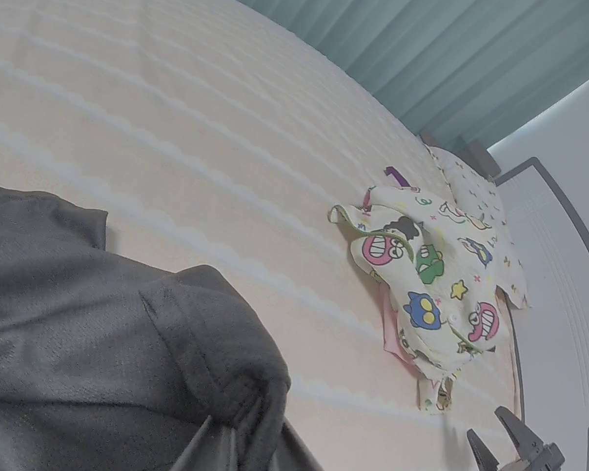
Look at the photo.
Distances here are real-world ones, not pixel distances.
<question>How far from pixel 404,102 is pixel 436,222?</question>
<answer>1383 millimeters</answer>
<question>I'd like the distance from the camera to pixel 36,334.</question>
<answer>75 millimeters</answer>
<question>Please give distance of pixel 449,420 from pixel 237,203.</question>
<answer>424 millimeters</answer>
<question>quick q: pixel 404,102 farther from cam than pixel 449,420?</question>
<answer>yes</answer>
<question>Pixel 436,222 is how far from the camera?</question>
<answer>282 millimeters</answer>
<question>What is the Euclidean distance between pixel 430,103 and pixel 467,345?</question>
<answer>1509 millimeters</answer>
